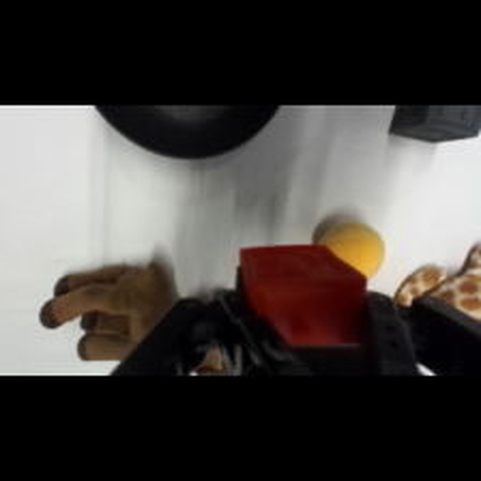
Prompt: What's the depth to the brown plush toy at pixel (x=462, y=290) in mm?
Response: Approximately 299 mm.

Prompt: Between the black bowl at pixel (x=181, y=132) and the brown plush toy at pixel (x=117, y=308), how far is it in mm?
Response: ~193 mm

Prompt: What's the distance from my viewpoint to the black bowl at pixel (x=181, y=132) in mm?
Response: That's 264 mm.

